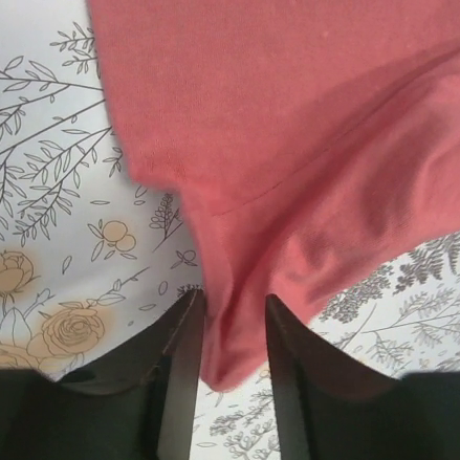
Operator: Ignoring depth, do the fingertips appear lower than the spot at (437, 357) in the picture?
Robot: No
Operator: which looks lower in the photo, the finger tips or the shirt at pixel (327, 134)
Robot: The finger tips
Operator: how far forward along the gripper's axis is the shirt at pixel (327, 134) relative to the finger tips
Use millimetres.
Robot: Roughly 79 millimetres
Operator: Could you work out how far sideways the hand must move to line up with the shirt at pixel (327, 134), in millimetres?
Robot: 43 millimetres to the right
